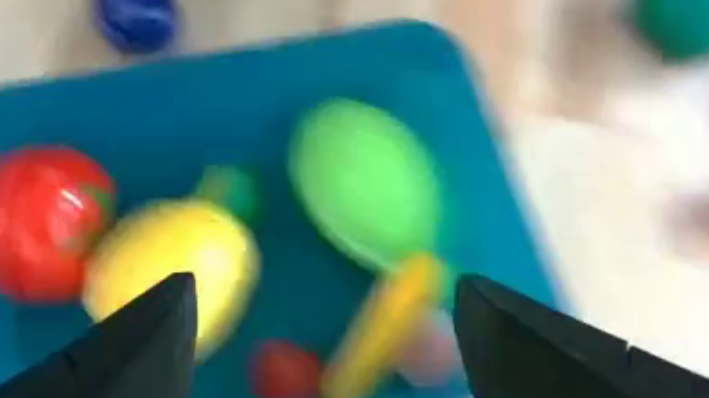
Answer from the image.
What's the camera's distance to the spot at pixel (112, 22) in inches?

9.4

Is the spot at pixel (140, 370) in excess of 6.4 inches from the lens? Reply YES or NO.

NO

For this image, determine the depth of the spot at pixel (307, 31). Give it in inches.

11.0

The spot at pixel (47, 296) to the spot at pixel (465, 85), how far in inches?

6.2

